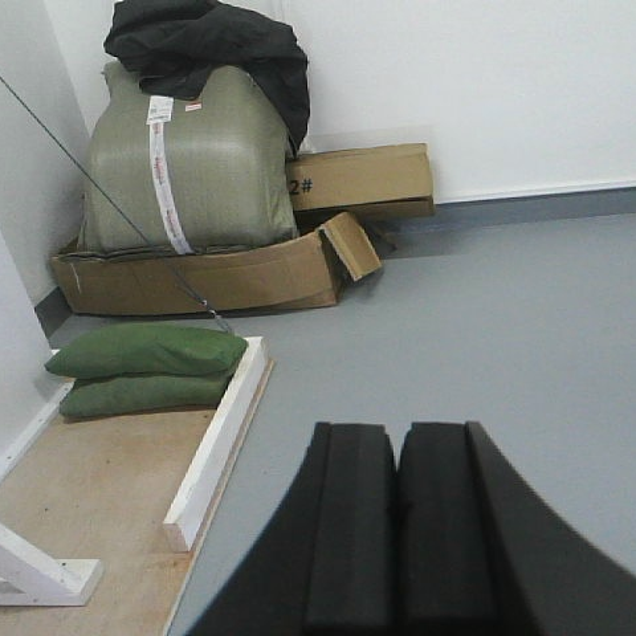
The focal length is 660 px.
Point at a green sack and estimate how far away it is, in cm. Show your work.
Pixel: (127, 347)
Endpoints: (58, 351), (245, 347)
Span in pixels = √((245 − 58)² + (351 − 347)²) = 187 px
Physical span ≈ 45.2 cm
Depth = focal length × physical span ÷ span in pixels = 660 × 45.2 ÷ 187 = 159.5 cm
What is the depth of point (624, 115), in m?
2.264
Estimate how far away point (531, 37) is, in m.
2.164
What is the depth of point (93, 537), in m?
1.313
